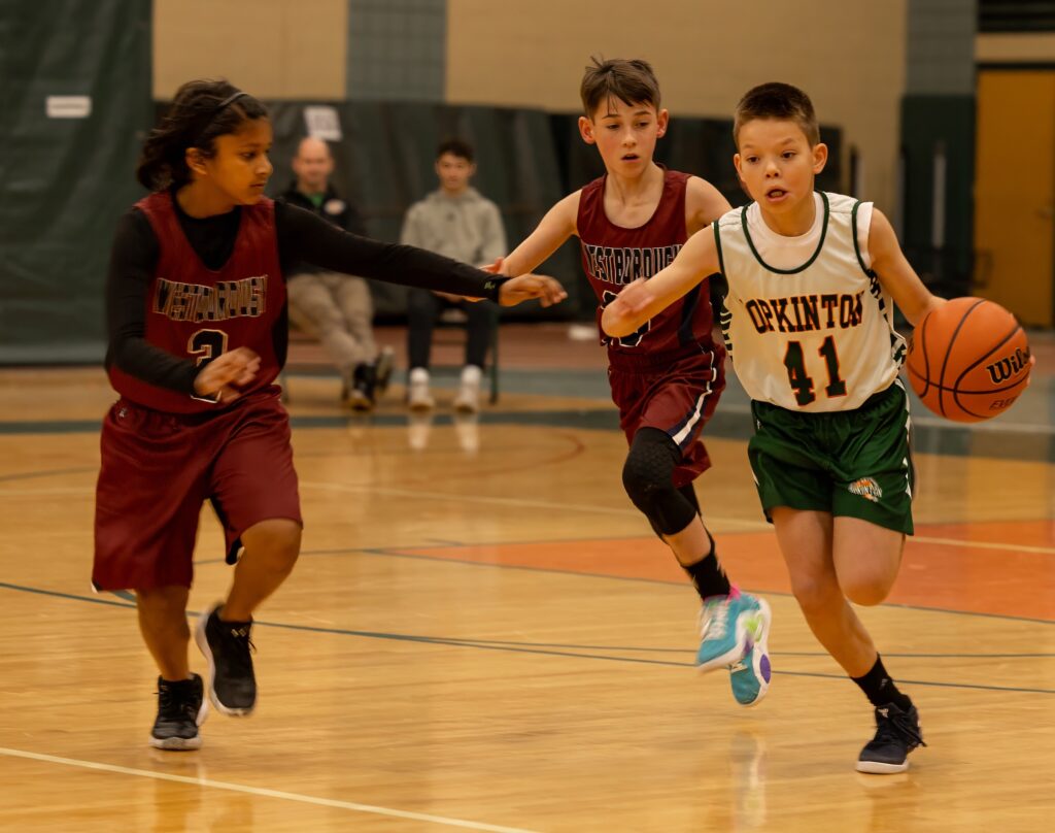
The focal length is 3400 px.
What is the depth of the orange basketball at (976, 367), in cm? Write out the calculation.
Endpoints: (905, 361), (1032, 361)
Real size ≈ 27.4 cm
Apparent size = 1032 - 905 = 127 px
Distance from the camera = focal length × real size / apparent size = 3400 × 27.4 / 127 = 733.5 cm
